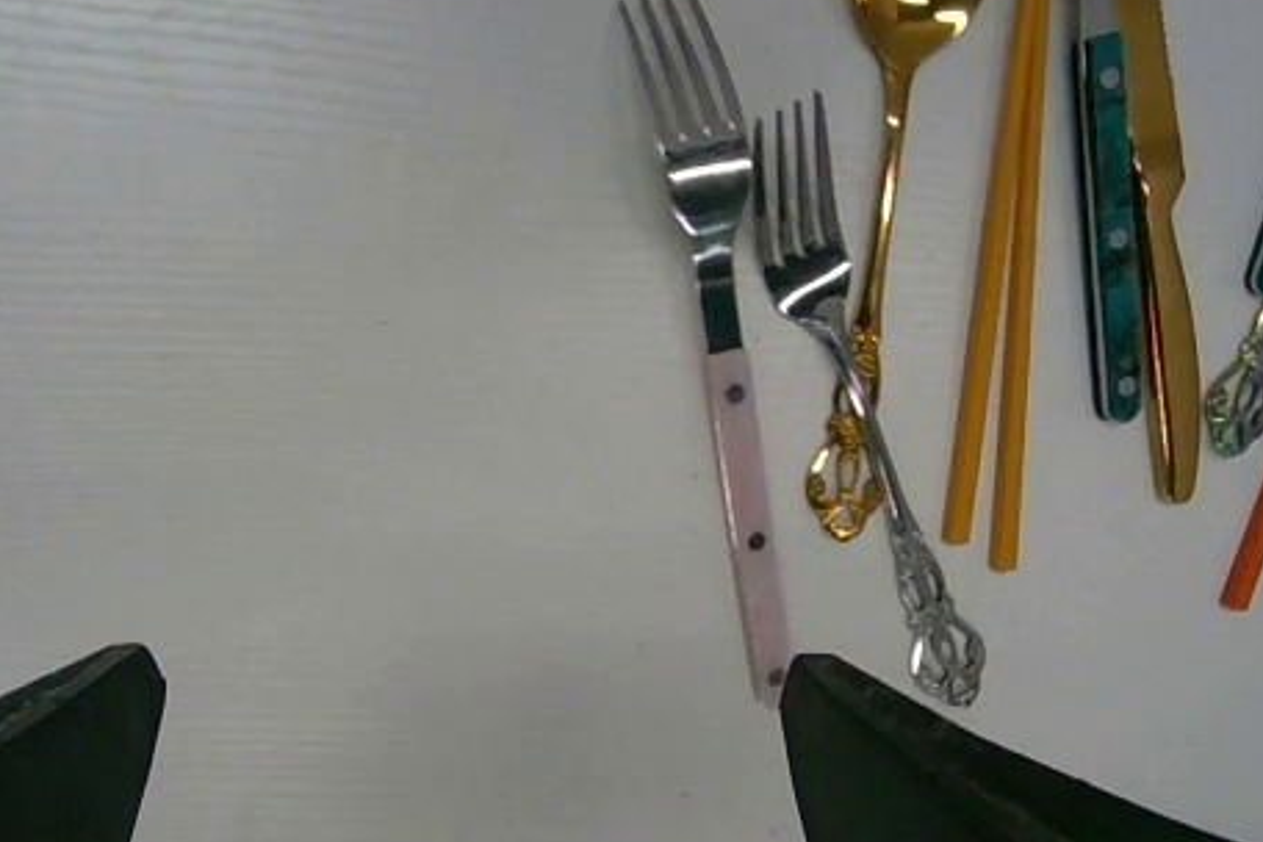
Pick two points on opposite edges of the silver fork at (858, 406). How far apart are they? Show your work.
True size: about 19.1 cm
Endpoints: (775, 127), (946, 701)
Apparent size = sqrt((946 - 775)^2 + (701 - 127)^2) = 599 px
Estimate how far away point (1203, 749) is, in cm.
38.2
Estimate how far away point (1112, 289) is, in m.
0.33
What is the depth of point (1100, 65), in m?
0.31
